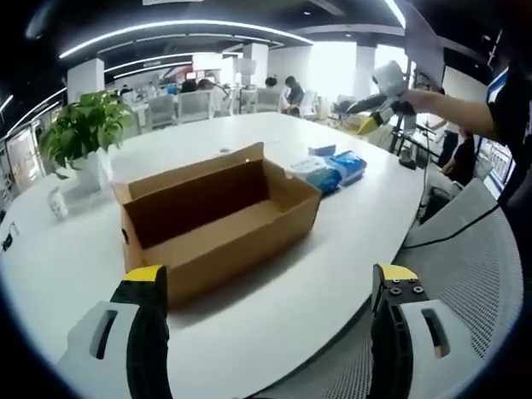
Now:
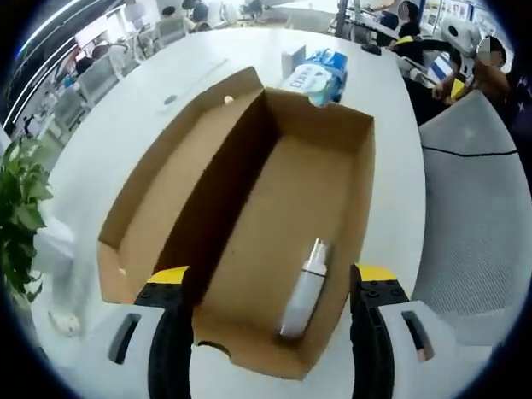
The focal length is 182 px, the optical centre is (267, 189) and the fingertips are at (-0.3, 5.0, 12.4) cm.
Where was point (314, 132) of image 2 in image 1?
[285, 199]
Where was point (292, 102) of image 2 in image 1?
[275, 172]
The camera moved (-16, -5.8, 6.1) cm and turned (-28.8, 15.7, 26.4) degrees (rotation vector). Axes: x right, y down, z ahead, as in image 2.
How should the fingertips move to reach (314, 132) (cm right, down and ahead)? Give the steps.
Same point in image 1: (285, 199)
Lens distortion: small
Without the rotation = (285, 199) rotated by (28.8, -15.7, -26.4) degrees = (214, 106)
Parallax in x = 214 - 314 = -100 px
Pixels from centre = 214 - 267 = -53 px
Depth = (focal length · move right - pixels from centre · move ahead) / parallax = (182 · (-16) - (-53) · 6.1) / (-100) = (-2912 - (-323.3)) / (-100) = -2588.7 / (-100) = 25.9 cm
Right of the camera ≈ 7.2 cm
Down from the camera ≈ -8.7 cm
From the fingertips = (right, down, depth) - fingertips = (7.2, -8.7, 25.9) - (-0.3, 5.0, 12.4) = (7.5, -13.7, 13.5) cm
Between the fingers? no
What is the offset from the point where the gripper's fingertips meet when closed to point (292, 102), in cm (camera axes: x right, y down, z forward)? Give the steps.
Same point in image 1: (275, 172)
Lens distortion: small
Without the rotation = (275, 172) rotated by (28.8, -15.7, -26.4) degrees = (186, 77)
Parallax in x = 186 - 292 = -106 px
Pixels from centre = 186 - 267 = -81 px
Depth = (focal length · move right - pixels from centre · move ahead) / parallax = (182 · (-16) - (-81) · 6.1) / (-106) = (-2912 - (-494.1)) / (-106) = -2417.9 / (-106) = 22.8 cm
Right of the camera ≈ 3.4 cm
Down from the camera ≈ -11.9 cm
From the fingertips = (right, down, depth) - fingertips = (3.4, -11.9, 22.8) - (-0.3, 5.0, 12.4) = (3.7, -16.9, 10.4) cm
Between the fingers? no
